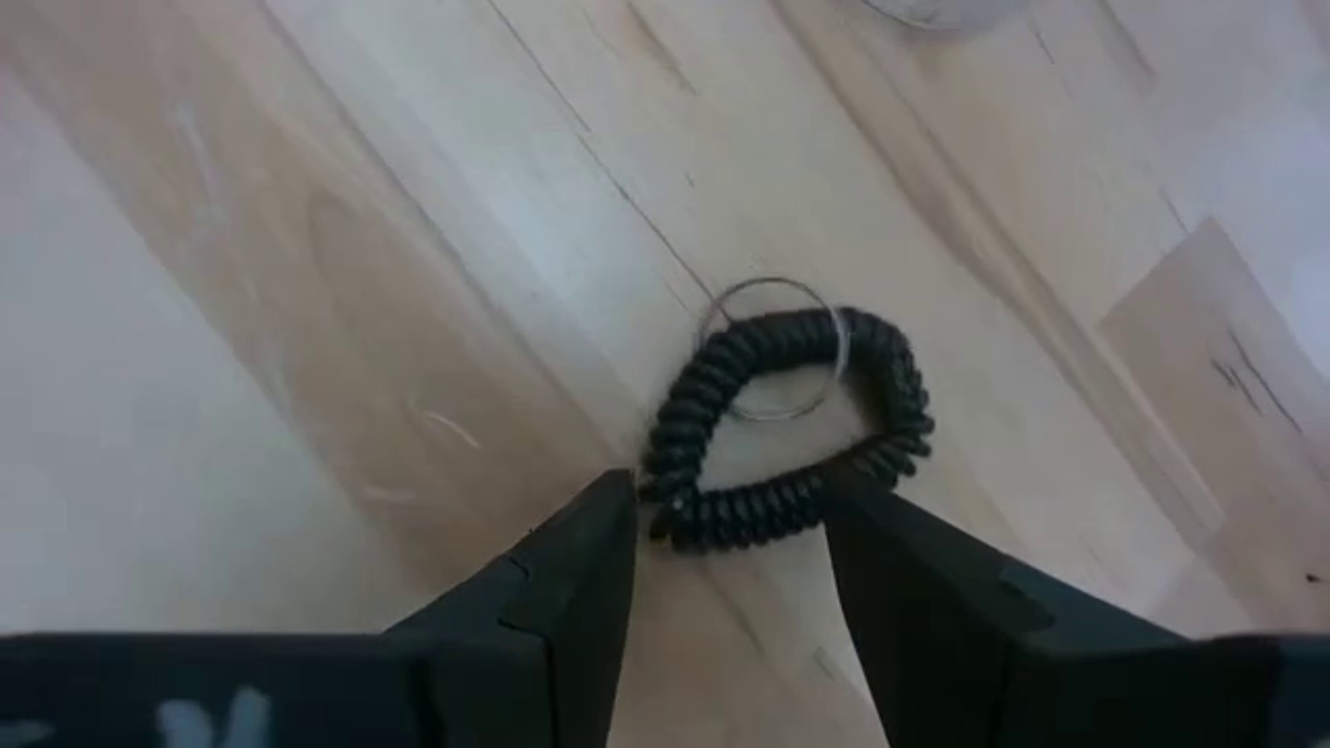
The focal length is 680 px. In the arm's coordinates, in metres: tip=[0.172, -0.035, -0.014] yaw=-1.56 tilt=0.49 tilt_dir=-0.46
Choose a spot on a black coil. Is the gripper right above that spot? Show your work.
Black coil: at (732, 518)
Spot straight below the gripper: (733, 492)
Offset right in the picture ≈ 0.000 m
Offset up in the picture ≈ -0.004 m
Picture right, in the arm's axes = (cos(yaw), sin(yaw)) = (cos(-1.56), sin(-1.56)) = (0.011, -1.000)
Picture up, in the arm's axes = (-sin(yaw), cos(yaw)) = (1.000, 0.011)
Move = offset right × picture right + offset up × picture up = 0.000 × (0.011, -1.000) + (-0.004) × (1.000, 0.011) = (-0.004, 0.000) m
New position = tip + move = (0.172, -0.035) + (-0.004, 0.000) = (0.168, -0.035) m
Length of the move = √((-0.004)² + 0.000²) = 0.004 m
Lined up (within 0.02 m)? 0.004 < 0.02, so yes
